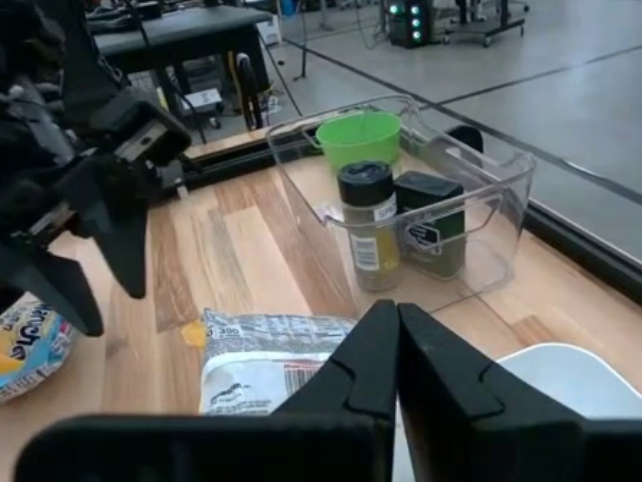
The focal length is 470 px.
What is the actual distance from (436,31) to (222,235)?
5.06 m

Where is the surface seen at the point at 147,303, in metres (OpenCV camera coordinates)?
(-0.166, 0.061, 0.468)

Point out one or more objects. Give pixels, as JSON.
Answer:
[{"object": "spice bottle", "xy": [368, 217]}]

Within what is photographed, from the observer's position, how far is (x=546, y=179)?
7.483 ft

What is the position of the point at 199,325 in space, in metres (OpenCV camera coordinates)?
(-0.107, 0.075, 0.427)

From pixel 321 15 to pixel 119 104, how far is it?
6.54 m

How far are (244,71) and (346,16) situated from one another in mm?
5092

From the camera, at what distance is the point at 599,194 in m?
2.09

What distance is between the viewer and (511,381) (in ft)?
0.22

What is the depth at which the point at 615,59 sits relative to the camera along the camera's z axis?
3.62m

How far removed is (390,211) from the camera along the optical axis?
0.38 m

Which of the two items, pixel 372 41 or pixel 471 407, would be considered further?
pixel 372 41

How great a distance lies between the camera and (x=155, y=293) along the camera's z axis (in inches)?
18.92

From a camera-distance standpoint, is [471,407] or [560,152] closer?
[471,407]

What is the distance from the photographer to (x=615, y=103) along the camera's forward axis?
9.564ft

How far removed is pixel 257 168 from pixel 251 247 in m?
0.21

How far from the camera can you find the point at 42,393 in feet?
1.29

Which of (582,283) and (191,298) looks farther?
(191,298)
